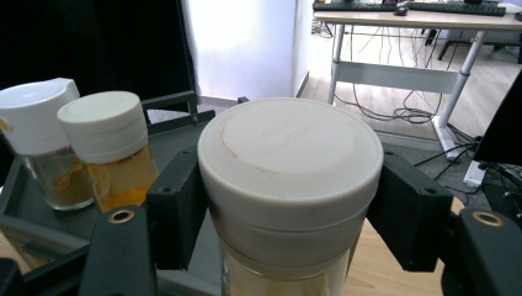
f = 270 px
The cream screw lid is roughly 49 mm across.
The depth at the cream screw lid is 70 mm.
